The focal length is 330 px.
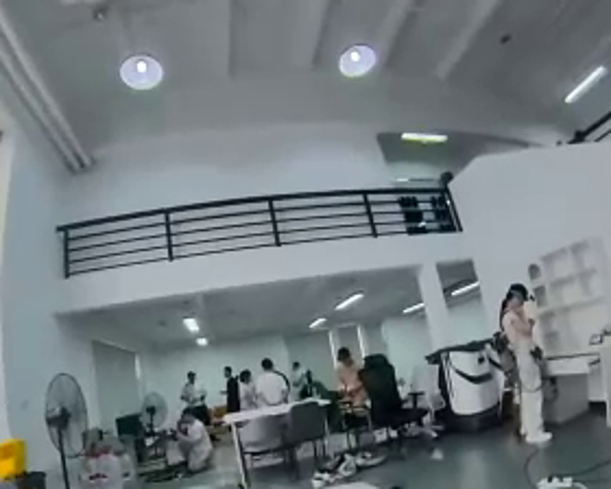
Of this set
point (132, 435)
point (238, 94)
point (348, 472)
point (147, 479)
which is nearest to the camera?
point (348, 472)

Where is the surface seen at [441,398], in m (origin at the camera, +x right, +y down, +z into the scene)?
(1.686, 1.752, 3.554)

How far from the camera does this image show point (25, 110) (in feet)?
10.446

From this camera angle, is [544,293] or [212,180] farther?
[212,180]

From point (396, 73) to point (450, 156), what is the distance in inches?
94.02

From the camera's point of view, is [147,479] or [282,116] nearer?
[147,479]

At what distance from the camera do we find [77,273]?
12.408 ft

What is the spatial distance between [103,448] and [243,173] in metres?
4.222

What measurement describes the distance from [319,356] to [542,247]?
4.354m

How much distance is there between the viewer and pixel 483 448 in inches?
105.10

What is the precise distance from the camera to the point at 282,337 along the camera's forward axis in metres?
6.232

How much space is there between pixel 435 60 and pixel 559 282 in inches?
174.28

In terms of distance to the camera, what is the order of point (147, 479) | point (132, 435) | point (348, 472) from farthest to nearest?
point (132, 435) > point (147, 479) > point (348, 472)

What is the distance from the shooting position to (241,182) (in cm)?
482.7

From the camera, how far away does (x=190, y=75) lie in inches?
197.49

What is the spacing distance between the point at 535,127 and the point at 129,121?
7.894 meters

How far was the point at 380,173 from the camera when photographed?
5473 millimetres

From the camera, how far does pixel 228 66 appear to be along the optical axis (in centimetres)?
510.9

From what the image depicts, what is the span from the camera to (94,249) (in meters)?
3.931

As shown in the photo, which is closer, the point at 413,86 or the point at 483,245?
the point at 483,245

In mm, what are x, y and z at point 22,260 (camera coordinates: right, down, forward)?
(-3055, 27, 2845)

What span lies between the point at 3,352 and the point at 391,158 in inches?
288.39

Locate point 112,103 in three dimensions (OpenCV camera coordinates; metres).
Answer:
(-3.015, -2.437, 4.800)
